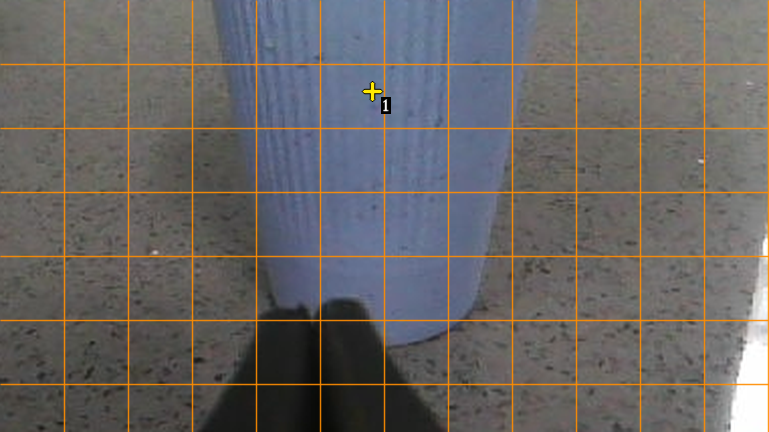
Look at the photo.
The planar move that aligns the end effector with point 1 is 1.2 cm to the right and 0.4 cm up.
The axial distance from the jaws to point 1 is 9.2 cm.
